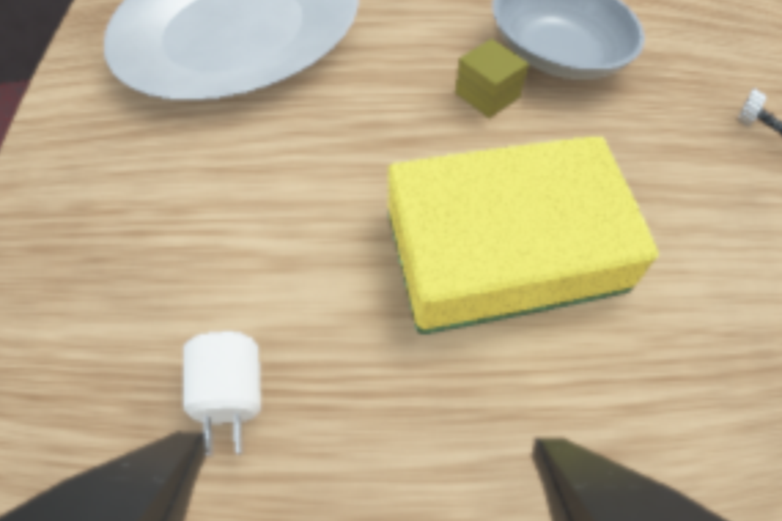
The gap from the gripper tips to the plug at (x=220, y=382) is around 13.4 cm.
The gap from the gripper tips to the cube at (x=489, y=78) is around 24.8 cm.
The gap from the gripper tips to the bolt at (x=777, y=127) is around 34.8 cm.
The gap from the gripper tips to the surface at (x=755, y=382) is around 23.4 cm.
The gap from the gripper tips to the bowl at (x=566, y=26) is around 34.9 cm.
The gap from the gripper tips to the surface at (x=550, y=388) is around 16.5 cm.
